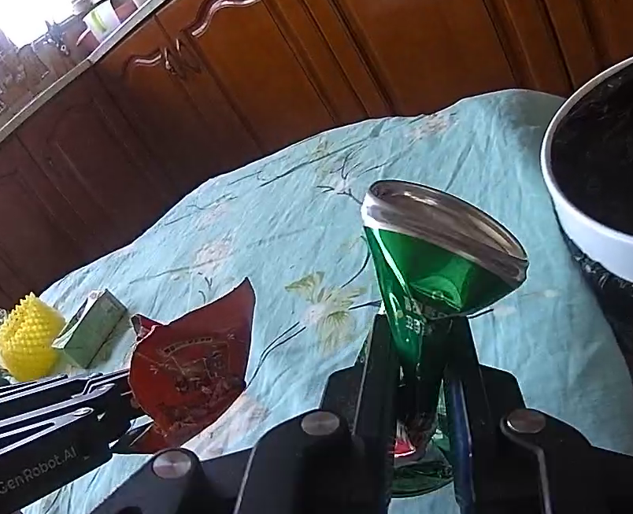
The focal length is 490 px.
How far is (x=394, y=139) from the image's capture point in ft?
1.41

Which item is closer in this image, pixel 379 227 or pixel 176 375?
pixel 379 227

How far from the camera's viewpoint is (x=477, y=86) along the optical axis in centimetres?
85.9

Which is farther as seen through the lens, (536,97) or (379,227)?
(536,97)

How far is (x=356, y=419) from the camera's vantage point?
3.25 inches

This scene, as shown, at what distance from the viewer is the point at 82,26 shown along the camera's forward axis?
1724 mm

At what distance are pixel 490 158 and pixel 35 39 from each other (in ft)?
6.44

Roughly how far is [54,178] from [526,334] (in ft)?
4.99

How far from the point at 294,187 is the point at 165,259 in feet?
0.56

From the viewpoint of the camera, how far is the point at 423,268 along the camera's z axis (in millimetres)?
94

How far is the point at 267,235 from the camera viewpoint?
0.43 meters

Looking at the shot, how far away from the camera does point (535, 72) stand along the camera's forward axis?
2.526ft

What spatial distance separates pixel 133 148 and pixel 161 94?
285 mm

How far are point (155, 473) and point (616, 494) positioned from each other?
0.07 metres

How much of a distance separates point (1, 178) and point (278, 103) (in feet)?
2.96

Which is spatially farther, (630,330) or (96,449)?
(630,330)

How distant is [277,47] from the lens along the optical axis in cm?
102.5

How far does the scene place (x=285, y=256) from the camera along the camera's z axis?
391mm

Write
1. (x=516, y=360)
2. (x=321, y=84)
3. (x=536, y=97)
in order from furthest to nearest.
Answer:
1. (x=321, y=84)
2. (x=536, y=97)
3. (x=516, y=360)

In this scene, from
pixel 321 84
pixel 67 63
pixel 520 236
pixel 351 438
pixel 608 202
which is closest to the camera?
pixel 351 438

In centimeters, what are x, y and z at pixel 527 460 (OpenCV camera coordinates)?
(3.2, 3.3, 6.7)

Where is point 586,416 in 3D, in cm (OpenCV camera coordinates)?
(10.3, 6.6, 16.2)

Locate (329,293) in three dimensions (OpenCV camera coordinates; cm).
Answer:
(0.8, 2.4, 32.0)
